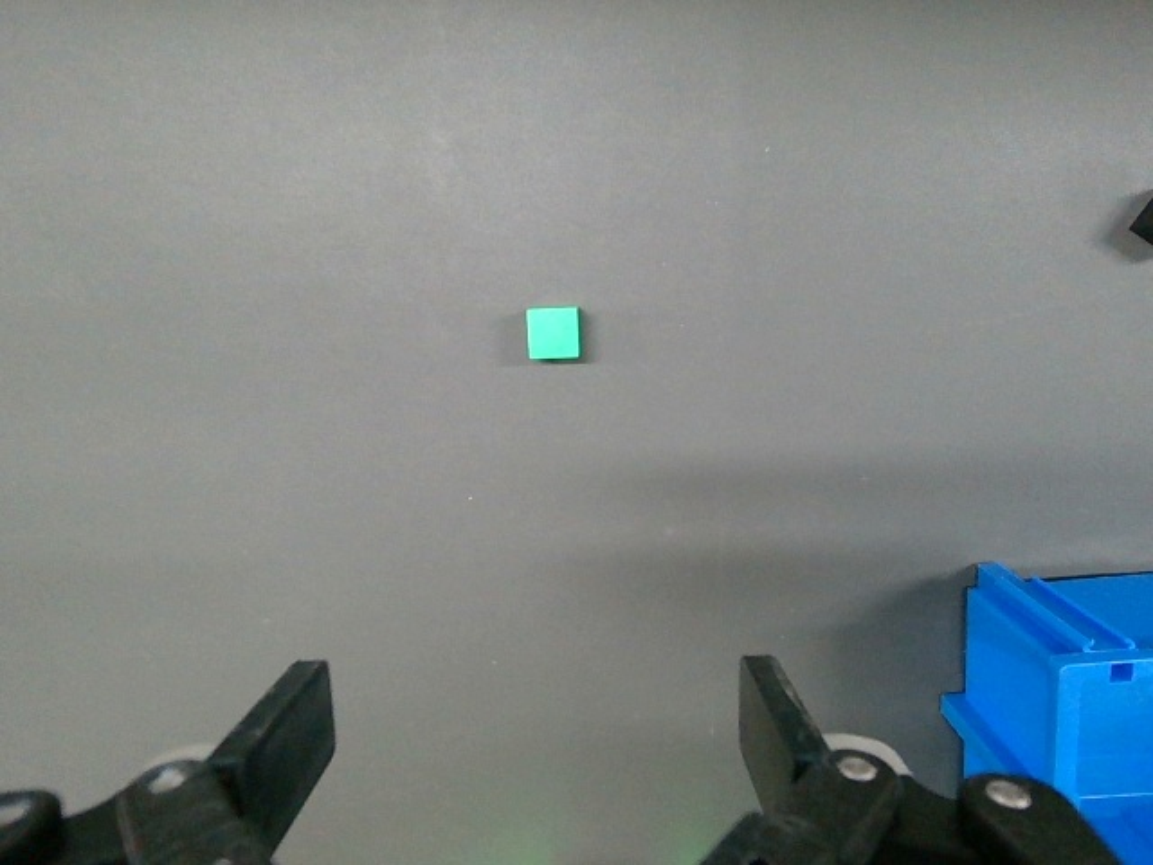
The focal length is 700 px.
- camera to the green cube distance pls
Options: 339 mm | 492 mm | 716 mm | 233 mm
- 492 mm
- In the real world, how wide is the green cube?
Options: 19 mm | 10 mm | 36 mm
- 36 mm
